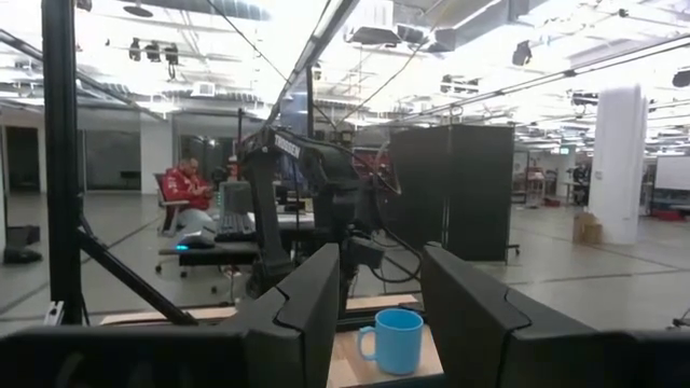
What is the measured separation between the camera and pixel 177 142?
5.028 meters

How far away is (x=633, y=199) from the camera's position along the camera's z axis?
4737mm

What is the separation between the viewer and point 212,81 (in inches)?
192.69

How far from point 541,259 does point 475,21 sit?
296.6 centimetres

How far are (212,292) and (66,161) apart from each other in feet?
8.165

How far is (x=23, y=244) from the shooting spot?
3.517 meters

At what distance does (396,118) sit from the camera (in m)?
5.256

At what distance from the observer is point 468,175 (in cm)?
400.3

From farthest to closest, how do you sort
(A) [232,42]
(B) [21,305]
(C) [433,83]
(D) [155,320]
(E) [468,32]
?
(C) [433,83] → (A) [232,42] → (E) [468,32] → (B) [21,305] → (D) [155,320]

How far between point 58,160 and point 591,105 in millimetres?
6586

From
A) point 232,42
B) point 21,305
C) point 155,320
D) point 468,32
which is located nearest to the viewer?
point 155,320

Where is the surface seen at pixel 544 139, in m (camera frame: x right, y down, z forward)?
(3.235, -0.925, 5.673)

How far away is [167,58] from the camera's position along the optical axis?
4597 millimetres

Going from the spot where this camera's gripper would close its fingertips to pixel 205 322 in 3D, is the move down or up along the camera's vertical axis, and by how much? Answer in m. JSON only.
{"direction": "down", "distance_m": 0.253}

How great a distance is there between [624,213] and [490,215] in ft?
7.444

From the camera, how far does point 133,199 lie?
5142 mm

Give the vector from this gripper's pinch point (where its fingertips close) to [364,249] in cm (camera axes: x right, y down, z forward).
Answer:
(1.8, 6.6, 44.9)

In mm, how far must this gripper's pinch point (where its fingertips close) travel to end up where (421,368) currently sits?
624

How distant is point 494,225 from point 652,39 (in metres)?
2.924

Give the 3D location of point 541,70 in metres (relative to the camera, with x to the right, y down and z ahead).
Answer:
(2.732, -1.762, 4.862)

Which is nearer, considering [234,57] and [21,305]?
[21,305]

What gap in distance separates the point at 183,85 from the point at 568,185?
620.5 centimetres

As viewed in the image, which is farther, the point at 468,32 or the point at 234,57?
the point at 234,57

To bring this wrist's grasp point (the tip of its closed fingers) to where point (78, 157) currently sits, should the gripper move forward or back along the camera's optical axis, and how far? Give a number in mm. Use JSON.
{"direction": "forward", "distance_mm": 496}

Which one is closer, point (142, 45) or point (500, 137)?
point (500, 137)

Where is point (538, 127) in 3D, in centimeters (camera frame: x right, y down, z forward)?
(305.1, -109.1, 553.2)

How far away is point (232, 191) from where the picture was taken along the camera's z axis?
8.920 ft
